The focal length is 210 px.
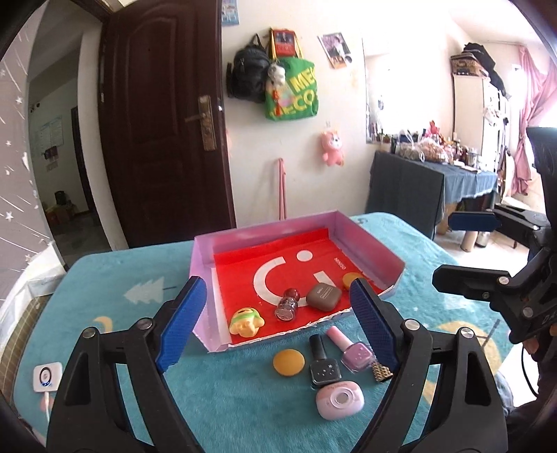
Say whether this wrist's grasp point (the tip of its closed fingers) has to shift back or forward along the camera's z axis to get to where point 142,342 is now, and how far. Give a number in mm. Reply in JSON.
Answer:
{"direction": "back", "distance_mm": 71}

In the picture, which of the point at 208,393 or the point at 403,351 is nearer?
the point at 403,351

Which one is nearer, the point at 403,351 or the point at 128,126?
the point at 403,351

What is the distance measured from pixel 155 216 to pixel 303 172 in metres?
0.973

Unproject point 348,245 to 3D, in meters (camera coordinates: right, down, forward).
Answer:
(0.153, 0.049, 0.438)

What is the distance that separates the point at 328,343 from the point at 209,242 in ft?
0.916

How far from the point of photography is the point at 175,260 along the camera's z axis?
43.5cm

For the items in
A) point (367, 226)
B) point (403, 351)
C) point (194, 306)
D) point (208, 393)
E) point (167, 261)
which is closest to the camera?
point (403, 351)

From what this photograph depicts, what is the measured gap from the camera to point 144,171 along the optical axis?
981 mm

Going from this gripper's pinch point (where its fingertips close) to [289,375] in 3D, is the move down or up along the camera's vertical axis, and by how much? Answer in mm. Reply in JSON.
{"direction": "down", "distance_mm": 140}

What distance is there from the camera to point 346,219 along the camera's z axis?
434 millimetres

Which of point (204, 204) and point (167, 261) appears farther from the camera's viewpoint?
point (204, 204)

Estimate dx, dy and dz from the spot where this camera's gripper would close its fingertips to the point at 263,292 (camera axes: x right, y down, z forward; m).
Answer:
(-0.022, 0.083, 0.214)

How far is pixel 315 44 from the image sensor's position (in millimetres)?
1027

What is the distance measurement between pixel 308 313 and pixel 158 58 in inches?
47.26

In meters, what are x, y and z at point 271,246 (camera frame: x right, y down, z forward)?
(-0.011, 0.049, 0.431)

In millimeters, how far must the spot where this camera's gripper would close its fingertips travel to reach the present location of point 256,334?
184

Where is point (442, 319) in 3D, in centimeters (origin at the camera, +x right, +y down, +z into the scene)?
(26.4, 15.5, 23.8)

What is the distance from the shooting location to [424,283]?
0.317 metres

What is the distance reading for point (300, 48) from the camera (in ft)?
3.233

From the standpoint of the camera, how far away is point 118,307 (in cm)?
29.5

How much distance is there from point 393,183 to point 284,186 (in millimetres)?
765

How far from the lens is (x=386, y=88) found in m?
1.280

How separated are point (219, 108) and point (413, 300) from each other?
981mm

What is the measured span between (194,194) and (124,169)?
0.488m

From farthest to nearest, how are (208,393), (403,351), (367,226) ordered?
(367,226) → (208,393) → (403,351)

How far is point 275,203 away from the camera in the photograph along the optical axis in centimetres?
145.7
